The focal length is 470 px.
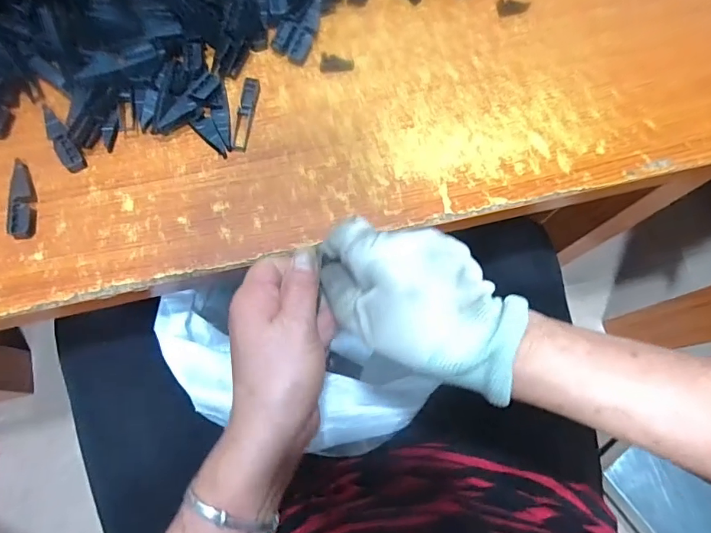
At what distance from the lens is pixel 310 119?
16.27 inches

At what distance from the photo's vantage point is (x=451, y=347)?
26.0cm

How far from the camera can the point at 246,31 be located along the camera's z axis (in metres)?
0.410

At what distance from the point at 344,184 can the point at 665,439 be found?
0.887 feet

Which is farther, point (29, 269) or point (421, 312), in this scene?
point (29, 269)

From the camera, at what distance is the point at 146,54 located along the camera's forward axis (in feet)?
1.282

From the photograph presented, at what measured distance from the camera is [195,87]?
1.280ft

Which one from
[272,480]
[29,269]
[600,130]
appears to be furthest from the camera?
[600,130]

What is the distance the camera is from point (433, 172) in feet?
1.341

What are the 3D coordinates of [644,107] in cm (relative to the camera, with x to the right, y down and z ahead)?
(25.8, -14.2, 44.5)

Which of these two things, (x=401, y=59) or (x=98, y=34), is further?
(x=401, y=59)

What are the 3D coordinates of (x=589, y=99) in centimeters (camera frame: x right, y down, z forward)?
(21.1, -15.2, 44.7)

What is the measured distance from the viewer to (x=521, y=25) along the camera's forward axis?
47.1cm

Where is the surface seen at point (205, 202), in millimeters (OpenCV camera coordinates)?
(-123, -53, 381)

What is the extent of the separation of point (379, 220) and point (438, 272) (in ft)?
0.436

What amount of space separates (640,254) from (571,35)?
2.459ft

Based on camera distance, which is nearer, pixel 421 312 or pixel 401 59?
pixel 421 312

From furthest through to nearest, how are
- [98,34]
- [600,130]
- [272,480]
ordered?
[600,130] → [98,34] → [272,480]

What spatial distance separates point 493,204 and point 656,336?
0.539 m

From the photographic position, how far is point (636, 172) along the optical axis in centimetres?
42.6

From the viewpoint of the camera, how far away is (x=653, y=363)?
0.250 meters

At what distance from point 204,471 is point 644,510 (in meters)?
0.845

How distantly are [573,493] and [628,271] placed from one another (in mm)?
804
